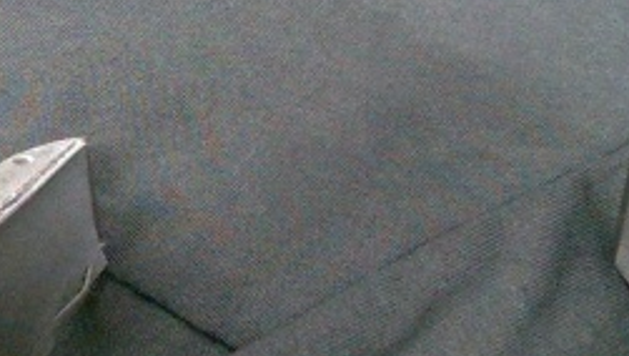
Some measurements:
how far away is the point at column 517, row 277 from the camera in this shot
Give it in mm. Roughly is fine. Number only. 90
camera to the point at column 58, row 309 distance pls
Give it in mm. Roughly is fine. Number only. 78
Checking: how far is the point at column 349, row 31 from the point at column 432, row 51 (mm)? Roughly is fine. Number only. 17
